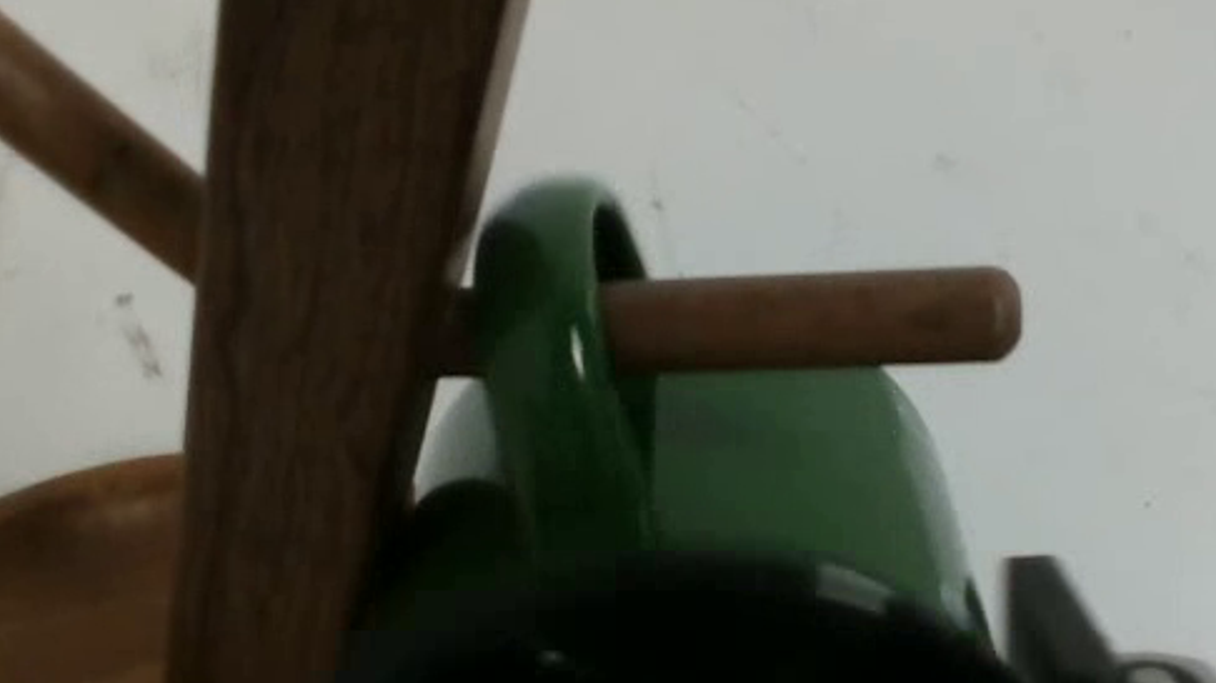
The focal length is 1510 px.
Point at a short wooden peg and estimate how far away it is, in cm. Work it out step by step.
Pixel: (814, 318)
Opposite edges: (608, 330), (1023, 313)
Size in the image = √((1023 − 608)² + (330 − 313)²) = 415 px
True size ≈ 4.5 cm
Distance from the camera = focal length × true size / size in the image = 1510 × 4.5 / 415 = 16.4 cm
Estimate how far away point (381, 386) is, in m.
0.164
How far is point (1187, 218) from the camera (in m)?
0.480
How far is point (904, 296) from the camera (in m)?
0.152
